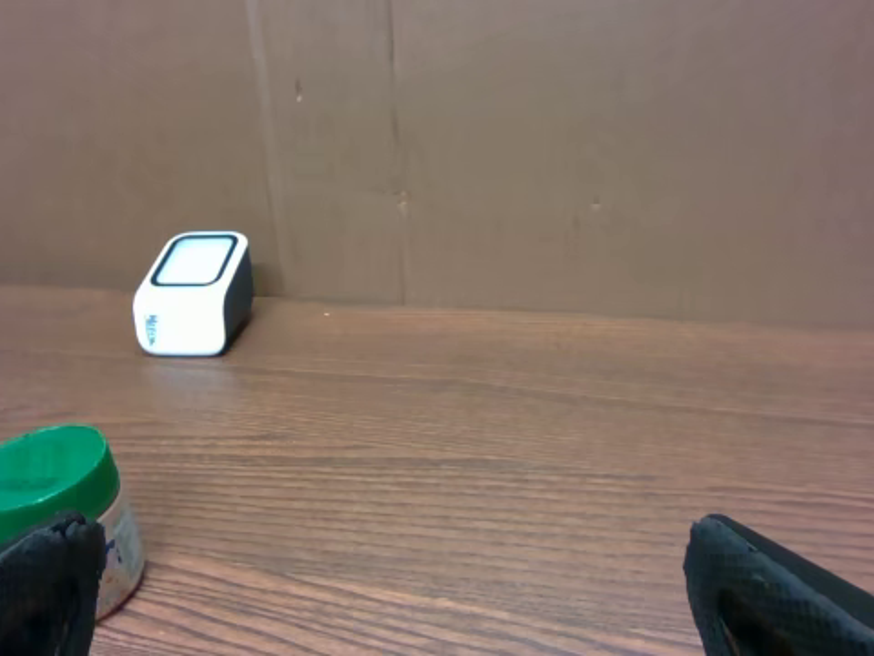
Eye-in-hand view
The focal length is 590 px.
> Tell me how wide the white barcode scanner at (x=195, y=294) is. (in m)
0.109
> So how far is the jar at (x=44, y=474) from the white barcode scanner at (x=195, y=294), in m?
0.289
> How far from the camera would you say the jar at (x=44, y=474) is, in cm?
27.8
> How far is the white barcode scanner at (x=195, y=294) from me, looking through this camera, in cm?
54.9
